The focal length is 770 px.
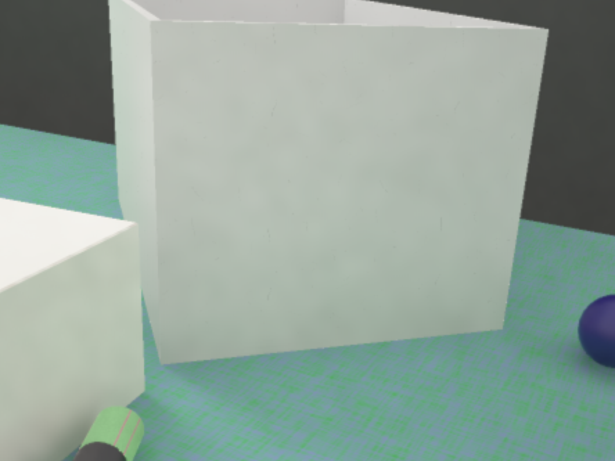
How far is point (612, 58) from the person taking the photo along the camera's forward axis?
0.731 m

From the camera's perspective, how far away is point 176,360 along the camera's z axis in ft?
1.296

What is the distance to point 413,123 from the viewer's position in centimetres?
39.1

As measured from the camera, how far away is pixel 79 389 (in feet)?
1.038

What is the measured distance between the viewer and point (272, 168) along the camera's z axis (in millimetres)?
376

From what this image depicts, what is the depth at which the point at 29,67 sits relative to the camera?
1.084 m

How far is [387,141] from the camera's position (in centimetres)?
39.0

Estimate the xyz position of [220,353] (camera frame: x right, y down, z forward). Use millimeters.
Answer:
(-46, 65, 401)

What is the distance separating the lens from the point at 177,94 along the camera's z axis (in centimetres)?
35.2

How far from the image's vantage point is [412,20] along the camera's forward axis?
537 millimetres
